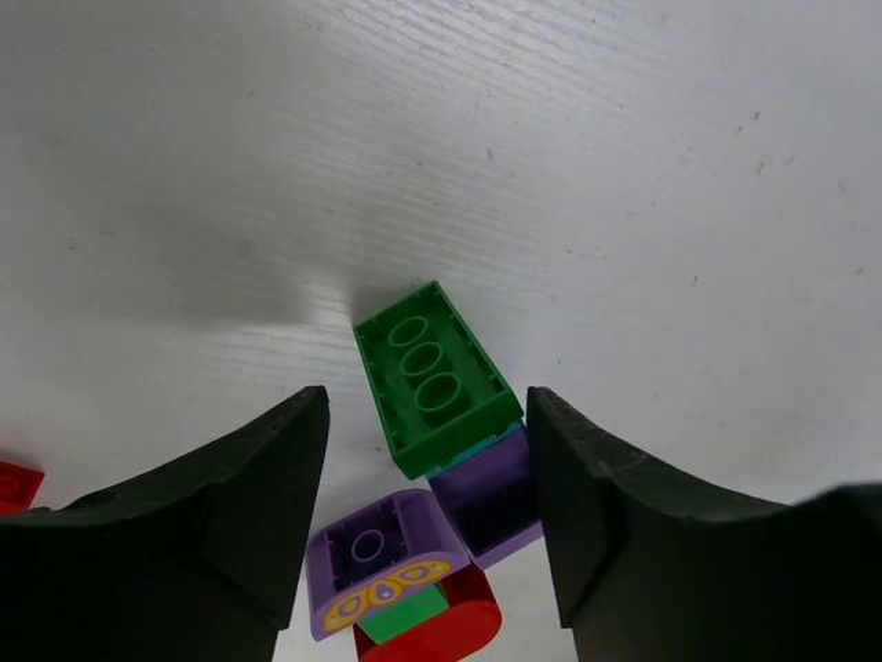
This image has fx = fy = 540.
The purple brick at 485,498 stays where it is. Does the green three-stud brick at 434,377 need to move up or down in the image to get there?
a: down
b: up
a
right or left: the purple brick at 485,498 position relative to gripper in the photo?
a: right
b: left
a
